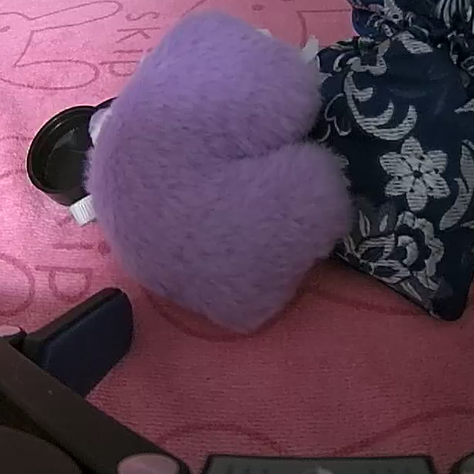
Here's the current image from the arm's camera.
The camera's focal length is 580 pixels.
Is pulling the navy floral drawstring pouch to the right in the photo a way to move it away from the purple plush heart? Format: JSON Answer: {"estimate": "yes"}
Which half of the picture (left or right) would you mask so that the navy floral drawstring pouch stays visible? Format: JSON Answer: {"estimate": "left"}
